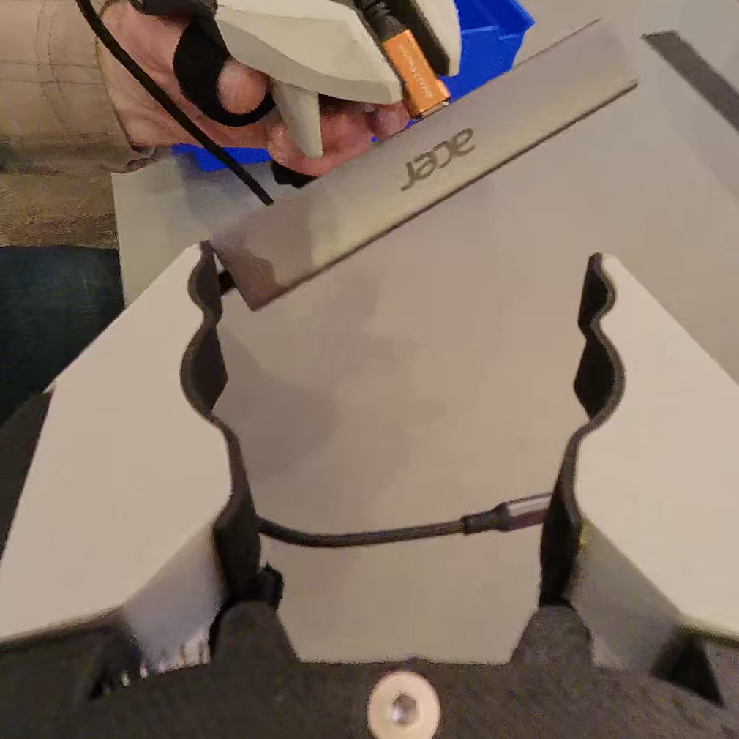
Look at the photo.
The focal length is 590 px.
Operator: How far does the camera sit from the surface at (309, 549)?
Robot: 13.2 inches.
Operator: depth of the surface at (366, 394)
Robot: 15.1 inches.
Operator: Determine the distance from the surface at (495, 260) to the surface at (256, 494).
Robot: 9.6 inches.
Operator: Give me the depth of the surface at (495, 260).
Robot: 17.5 inches.
